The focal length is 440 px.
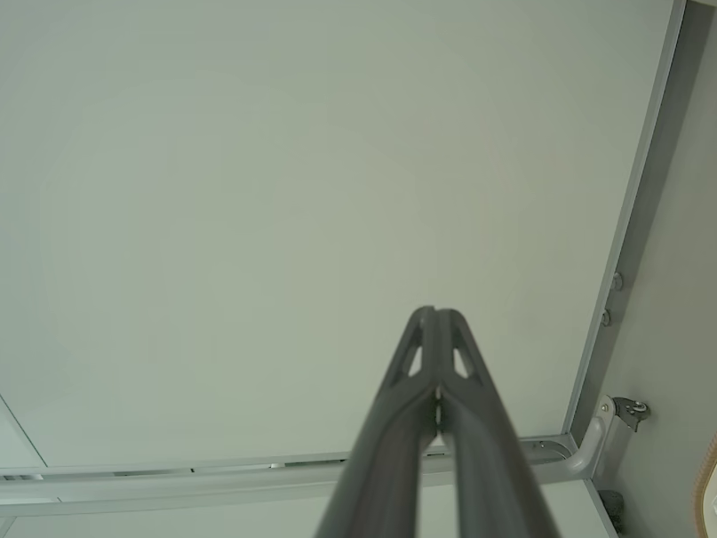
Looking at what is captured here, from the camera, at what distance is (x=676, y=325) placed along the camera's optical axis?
0.654 metres

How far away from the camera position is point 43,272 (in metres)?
0.789

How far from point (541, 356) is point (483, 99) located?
51.8cm

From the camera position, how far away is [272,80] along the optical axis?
25.05 inches

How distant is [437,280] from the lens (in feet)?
2.536

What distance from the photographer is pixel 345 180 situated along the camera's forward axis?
69.7 centimetres

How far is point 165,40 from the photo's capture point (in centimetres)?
62.2

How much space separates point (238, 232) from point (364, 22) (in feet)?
1.212

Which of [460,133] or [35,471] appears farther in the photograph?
[35,471]

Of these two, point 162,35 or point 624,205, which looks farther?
point 624,205

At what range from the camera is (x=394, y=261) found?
0.759 m

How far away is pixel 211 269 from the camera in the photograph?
77.8 centimetres

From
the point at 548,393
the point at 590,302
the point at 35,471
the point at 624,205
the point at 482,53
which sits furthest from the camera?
the point at 35,471

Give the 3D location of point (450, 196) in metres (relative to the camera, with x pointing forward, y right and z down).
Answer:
(0.699, 0.151, -0.117)

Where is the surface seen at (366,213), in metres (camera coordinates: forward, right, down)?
(0.721, 0.016, -0.089)

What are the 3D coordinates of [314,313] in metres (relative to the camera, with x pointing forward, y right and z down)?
(0.814, -0.076, 0.082)

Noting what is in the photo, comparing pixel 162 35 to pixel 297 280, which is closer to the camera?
pixel 162 35

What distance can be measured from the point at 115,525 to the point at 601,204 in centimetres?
105.4

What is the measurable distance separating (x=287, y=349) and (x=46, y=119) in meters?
0.506

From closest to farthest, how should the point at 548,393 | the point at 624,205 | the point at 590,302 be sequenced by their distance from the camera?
the point at 624,205 < the point at 590,302 < the point at 548,393

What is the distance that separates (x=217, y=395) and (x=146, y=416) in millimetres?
164

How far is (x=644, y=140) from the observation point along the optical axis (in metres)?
0.634

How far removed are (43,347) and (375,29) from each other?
80.4 centimetres
